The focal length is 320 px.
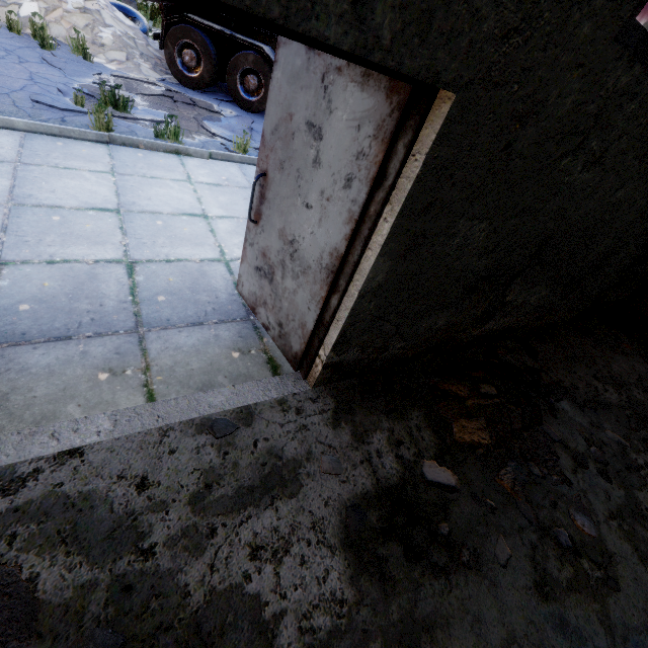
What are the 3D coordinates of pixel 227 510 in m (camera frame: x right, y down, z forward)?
(-0.59, 1.13, 1.97)

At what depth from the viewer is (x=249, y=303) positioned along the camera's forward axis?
3.25m

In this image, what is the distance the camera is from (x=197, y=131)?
6.61 meters

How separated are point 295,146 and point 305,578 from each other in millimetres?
2669

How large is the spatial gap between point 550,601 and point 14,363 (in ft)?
13.2

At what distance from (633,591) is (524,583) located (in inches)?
38.2

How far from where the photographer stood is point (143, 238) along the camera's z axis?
12.1 feet

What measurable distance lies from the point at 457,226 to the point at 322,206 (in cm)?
87

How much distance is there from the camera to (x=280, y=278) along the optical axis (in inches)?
106

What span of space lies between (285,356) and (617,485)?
3.41 metres

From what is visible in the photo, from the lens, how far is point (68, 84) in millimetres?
6234

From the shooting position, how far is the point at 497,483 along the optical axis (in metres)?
2.71

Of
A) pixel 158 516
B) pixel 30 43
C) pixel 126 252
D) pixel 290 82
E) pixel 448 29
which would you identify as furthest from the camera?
pixel 30 43

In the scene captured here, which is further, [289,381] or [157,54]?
[157,54]

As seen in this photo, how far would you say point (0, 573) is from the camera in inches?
59.1

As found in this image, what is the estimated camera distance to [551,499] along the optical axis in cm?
275

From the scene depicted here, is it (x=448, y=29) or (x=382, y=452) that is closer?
(x=448, y=29)

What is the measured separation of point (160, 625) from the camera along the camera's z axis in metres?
1.55

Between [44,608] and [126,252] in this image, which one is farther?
[126,252]

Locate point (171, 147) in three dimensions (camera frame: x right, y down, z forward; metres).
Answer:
(-2.55, -2.95, 5.41)

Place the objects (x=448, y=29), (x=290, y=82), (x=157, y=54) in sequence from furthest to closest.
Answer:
(x=157, y=54) → (x=290, y=82) → (x=448, y=29)

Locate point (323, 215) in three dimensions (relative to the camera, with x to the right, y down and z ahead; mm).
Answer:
(-3, -713, 2123)

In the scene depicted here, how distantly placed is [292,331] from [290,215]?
942 mm
